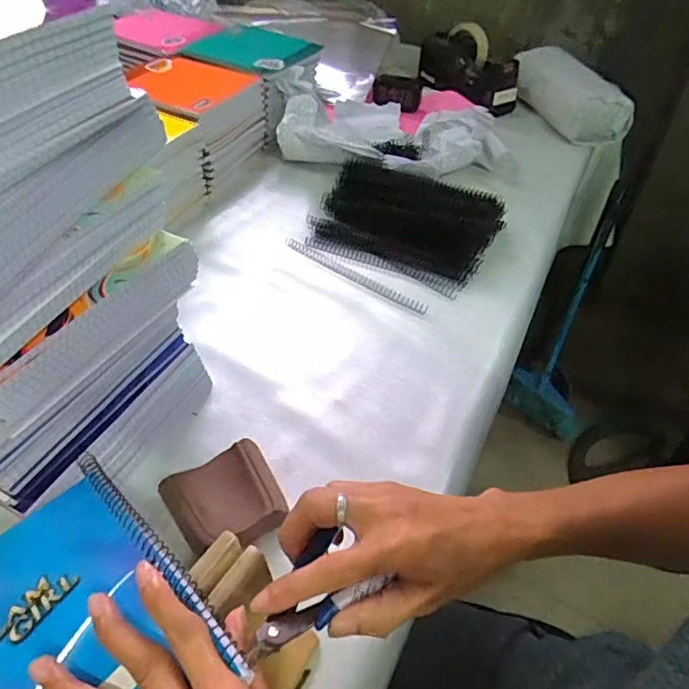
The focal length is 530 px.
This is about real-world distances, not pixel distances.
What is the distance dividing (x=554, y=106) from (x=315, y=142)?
536mm

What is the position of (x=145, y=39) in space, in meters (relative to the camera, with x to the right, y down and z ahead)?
(-0.419, -0.643, 1.119)

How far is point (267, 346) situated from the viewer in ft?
1.97

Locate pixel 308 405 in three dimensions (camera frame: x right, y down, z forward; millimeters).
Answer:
(-37, 62, 537)

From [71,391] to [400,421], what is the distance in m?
0.29

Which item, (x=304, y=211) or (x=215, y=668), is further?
(x=304, y=211)

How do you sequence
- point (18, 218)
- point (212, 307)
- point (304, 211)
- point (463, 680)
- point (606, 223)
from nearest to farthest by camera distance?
point (18, 218) < point (463, 680) < point (212, 307) < point (304, 211) < point (606, 223)

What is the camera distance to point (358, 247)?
2.385 feet

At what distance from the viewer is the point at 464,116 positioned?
0.88m

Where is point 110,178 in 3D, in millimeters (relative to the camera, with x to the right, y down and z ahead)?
(-162, -115, 368)

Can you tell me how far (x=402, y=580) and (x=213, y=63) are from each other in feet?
2.80

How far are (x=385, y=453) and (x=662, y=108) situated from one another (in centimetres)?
109.2

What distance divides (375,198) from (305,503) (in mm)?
524

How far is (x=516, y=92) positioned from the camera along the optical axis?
3.255ft

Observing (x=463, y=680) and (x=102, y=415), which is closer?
(x=102, y=415)

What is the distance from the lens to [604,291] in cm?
158.7

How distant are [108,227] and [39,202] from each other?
65 millimetres

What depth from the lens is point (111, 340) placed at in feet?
1.38

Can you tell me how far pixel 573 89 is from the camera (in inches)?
40.58

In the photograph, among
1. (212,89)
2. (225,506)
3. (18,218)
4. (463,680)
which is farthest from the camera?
(212,89)

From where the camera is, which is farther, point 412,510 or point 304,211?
point 304,211

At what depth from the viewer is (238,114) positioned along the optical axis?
2.598ft

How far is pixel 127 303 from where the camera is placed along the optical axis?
0.41 meters
